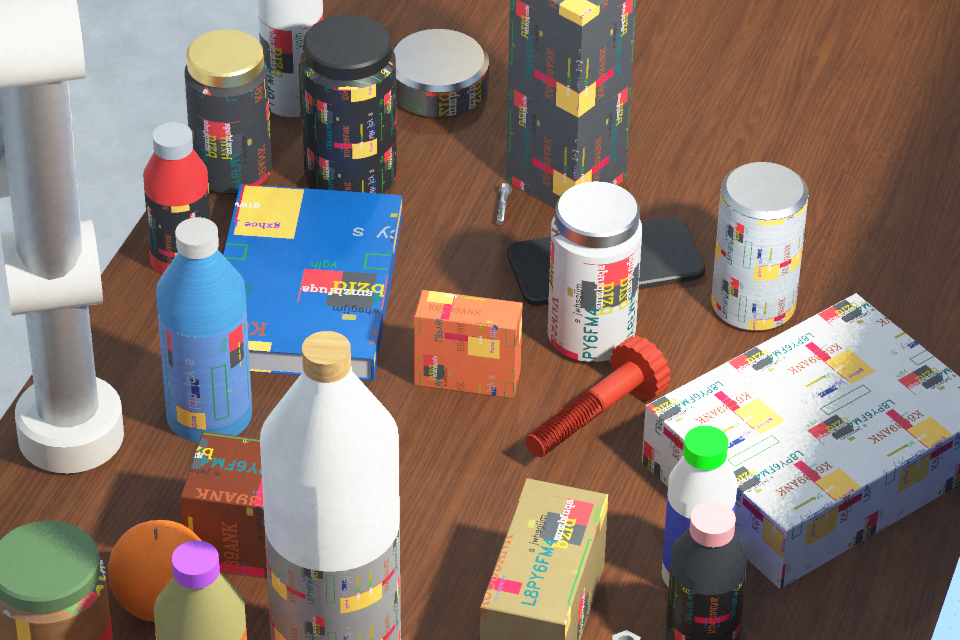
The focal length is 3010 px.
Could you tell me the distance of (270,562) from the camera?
196.0cm

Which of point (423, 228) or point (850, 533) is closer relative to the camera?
point (850, 533)

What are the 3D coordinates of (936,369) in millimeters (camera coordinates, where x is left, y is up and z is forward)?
(-335, -36, 2208)

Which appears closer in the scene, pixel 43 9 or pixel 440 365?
pixel 43 9

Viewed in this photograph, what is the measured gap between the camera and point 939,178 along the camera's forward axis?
2.462 metres

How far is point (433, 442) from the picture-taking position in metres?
2.233

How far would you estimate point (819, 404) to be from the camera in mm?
2180

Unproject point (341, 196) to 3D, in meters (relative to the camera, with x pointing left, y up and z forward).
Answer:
(0.111, 0.099, 2.402)

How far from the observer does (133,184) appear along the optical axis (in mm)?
3694

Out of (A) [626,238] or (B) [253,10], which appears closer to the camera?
(A) [626,238]

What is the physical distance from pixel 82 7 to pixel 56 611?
2.090 metres

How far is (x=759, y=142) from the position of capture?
98.18 inches

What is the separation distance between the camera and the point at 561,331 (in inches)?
89.84

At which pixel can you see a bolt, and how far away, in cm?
(628, 376), 224.0 cm

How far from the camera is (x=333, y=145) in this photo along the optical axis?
2385 mm

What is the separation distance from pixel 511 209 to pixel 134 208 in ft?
4.306

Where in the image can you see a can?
[440,73]

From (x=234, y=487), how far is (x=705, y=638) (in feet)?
1.125

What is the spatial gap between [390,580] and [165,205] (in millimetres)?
469
